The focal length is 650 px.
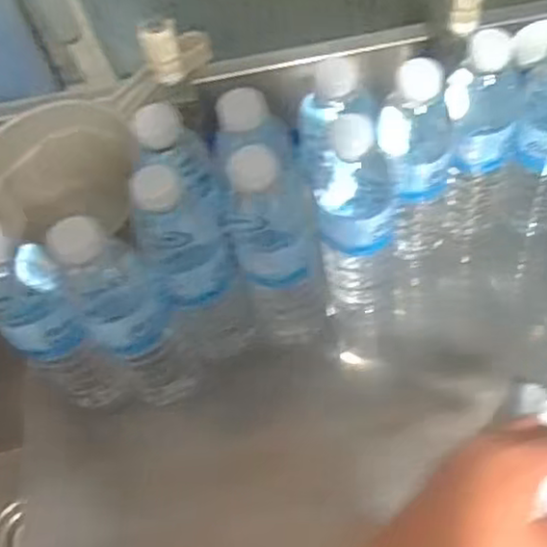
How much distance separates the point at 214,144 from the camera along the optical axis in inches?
20.69

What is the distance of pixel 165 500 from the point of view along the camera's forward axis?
1.833ft

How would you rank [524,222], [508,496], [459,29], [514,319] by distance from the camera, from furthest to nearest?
1. [514,319]
2. [524,222]
3. [459,29]
4. [508,496]

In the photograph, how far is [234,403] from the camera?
1.970 feet

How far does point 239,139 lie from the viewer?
1.691 feet

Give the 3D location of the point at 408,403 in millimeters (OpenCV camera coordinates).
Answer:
(129, 124, 601)

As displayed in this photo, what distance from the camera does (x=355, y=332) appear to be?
0.635m

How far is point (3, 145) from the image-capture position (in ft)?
2.201

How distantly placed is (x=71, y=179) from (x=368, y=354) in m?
0.360

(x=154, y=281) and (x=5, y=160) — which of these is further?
(x=5, y=160)

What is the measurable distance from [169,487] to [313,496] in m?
0.131

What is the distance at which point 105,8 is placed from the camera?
0.701 m

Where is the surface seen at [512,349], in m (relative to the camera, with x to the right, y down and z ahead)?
(0.266, 0.084, 0.693)

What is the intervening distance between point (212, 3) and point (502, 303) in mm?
428

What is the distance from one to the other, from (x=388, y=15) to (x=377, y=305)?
0.318 meters

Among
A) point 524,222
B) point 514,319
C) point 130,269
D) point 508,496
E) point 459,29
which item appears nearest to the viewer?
point 508,496

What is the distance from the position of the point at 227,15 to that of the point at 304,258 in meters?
0.324

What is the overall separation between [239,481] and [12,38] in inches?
18.86

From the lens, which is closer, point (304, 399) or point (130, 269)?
point (130, 269)

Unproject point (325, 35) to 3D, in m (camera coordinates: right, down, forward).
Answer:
(0.061, -0.247, 0.746)

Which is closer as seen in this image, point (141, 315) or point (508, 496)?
point (508, 496)

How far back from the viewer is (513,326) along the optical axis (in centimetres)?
70.5

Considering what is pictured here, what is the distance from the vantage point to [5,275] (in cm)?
49.0
